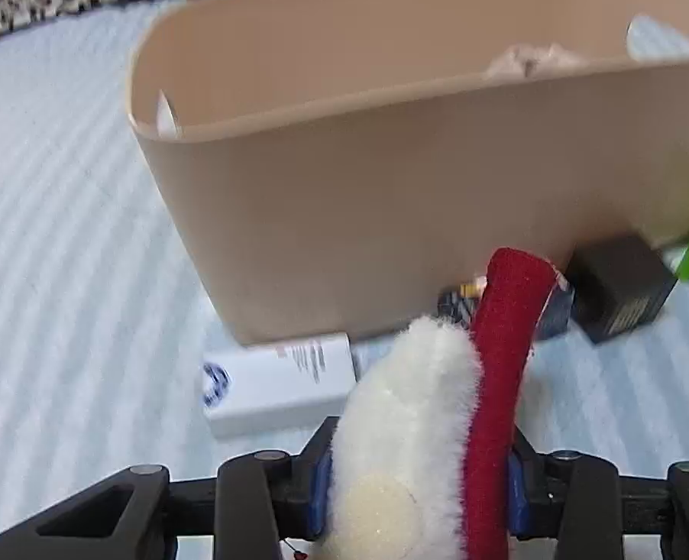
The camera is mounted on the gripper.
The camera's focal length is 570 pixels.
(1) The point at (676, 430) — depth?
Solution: About 0.195m from the camera.
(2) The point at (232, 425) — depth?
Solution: About 0.213m from the camera.
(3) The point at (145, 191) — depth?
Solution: About 0.341m from the camera.
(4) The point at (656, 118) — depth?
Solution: About 0.193m from the camera.
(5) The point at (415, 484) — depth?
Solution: About 0.103m from the camera.
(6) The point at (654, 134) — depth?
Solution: About 0.199m from the camera.
